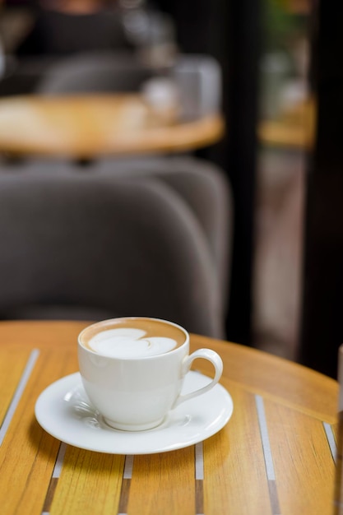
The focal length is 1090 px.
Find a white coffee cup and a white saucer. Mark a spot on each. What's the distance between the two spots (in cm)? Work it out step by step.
White coffee cup: pixel (137, 369), depth ≈ 83.0 cm
White saucer: pixel (101, 438), depth ≈ 83.5 cm
Difference in the image plane ≈ 6.0 cm
Depth difference = 83.5 - 83.0 = 0.5 cm
Total distance = sqrt(difference in the image plane^2 + depth difference^2) = sqrt(6.0^2 + 0.5^2) = 6.0 cm
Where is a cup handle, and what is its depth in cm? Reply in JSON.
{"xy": [187, 366], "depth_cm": 85.3}
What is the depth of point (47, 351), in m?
1.031
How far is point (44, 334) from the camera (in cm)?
107.4
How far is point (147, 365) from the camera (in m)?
0.830
